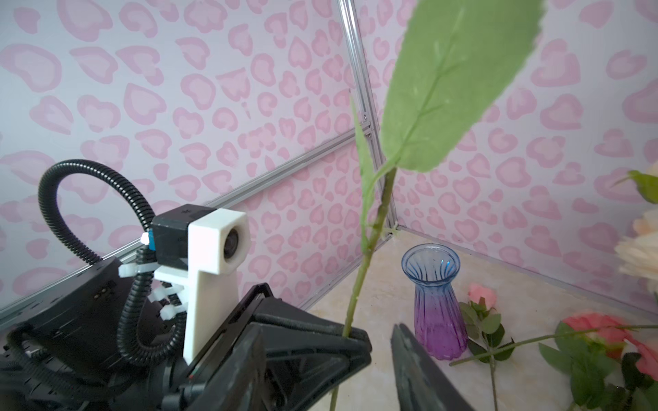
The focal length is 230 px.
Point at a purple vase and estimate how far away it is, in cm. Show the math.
Location: (430, 263)
Endpoints: (428, 244), (440, 359)
Apparent span = √((440 − 428)² + (359 − 244)²) = 116 px
True span ≈ 22.8 cm
Distance = focal length × true span / apparent span = 230 × 22.8 / 116 = 45.2 cm
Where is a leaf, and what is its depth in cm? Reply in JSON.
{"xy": [558, 360], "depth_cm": 42.2}
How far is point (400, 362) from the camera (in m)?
0.08
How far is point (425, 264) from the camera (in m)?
0.47
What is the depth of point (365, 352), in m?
0.14
